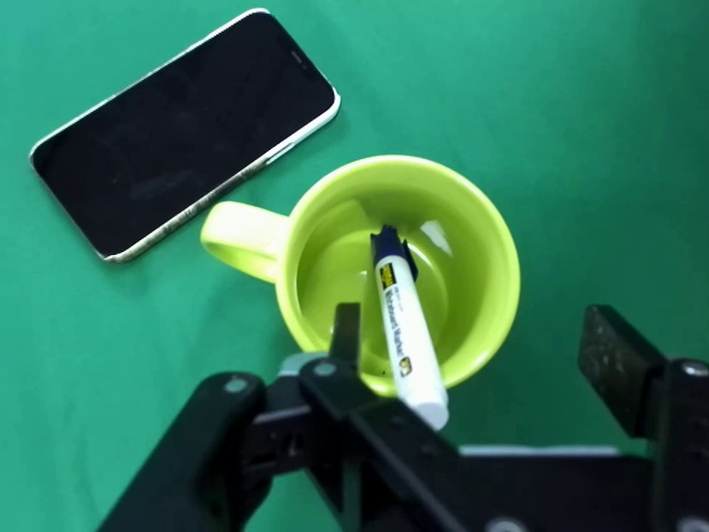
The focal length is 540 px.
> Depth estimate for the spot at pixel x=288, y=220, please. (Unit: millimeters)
The camera is 196 mm from the spot at pixel x=288, y=220.
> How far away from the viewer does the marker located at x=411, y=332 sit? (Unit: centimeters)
It's 18.5 cm away.
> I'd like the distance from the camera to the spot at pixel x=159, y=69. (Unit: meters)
I'd say 0.288 m.
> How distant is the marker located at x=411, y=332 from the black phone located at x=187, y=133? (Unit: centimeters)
Roughly 17.0 cm.
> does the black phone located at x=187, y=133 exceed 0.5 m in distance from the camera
No.
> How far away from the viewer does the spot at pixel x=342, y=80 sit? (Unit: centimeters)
About 30.0 cm.
